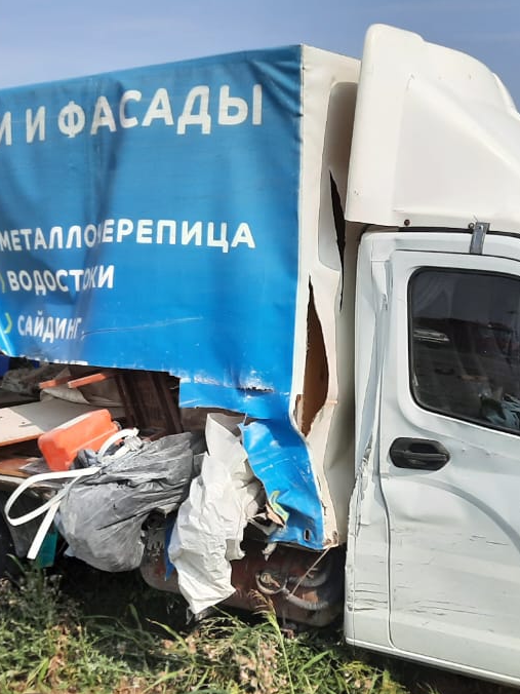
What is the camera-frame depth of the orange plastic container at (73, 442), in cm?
439.8
